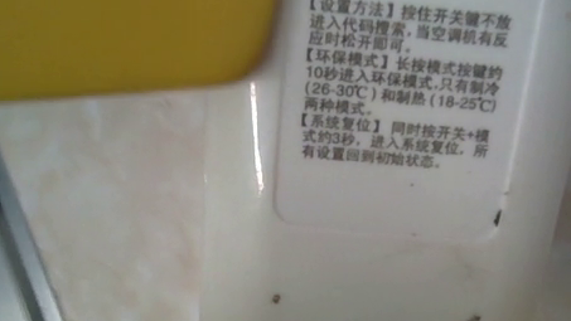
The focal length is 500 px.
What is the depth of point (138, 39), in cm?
4.7
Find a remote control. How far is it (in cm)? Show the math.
Location: (368, 282)
Edges: (207, 170), (564, 188)
Span in pixels = √((564 - 207)² + (188 - 170)²) = 357 px
Physical span ≈ 4.9 cm
Depth = focal length · physical span / span in pixels = 500 · 4.9 / 357 = 6.9 cm
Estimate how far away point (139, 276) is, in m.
0.204
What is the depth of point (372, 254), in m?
0.068
